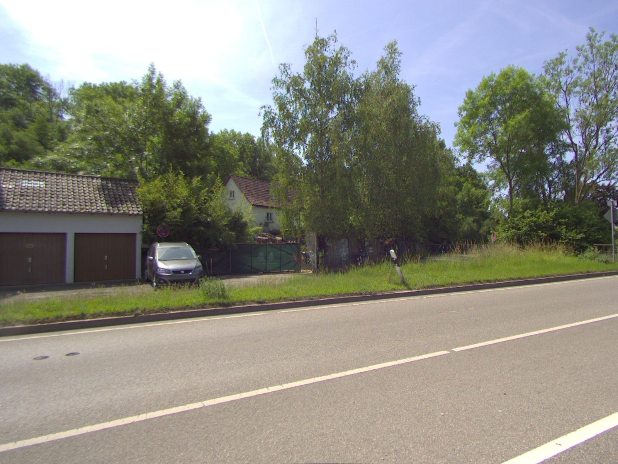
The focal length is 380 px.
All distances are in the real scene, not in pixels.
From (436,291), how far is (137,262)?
46.6 feet

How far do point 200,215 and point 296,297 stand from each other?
12.6 meters

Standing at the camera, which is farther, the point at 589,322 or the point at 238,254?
the point at 238,254

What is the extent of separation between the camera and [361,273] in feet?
37.6

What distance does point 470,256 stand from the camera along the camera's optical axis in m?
14.9

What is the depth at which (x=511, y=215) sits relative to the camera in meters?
24.6

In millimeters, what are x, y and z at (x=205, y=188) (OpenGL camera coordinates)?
(-5973, 2397, -22492)

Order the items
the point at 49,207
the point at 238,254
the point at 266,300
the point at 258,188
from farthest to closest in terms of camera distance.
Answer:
the point at 258,188
the point at 238,254
the point at 49,207
the point at 266,300

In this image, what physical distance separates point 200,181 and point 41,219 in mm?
8205

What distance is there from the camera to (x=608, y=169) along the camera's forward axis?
98.9ft

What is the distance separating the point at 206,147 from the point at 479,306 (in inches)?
829

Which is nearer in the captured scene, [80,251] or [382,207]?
[80,251]

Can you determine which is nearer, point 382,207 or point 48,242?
point 48,242

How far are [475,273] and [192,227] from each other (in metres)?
13.5

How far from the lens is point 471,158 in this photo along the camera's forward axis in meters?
28.7

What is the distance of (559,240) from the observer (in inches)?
863

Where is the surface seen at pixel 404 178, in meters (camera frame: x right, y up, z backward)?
(6.78, 3.68, -26.62)

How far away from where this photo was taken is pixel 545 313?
7176 millimetres

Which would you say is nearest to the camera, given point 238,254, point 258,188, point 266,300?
point 266,300

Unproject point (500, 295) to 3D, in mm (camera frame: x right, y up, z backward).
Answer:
(4934, -1565, -9529)

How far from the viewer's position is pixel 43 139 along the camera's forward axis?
188 feet

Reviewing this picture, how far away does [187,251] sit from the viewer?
667 inches

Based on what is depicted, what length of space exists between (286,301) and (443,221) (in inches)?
1666
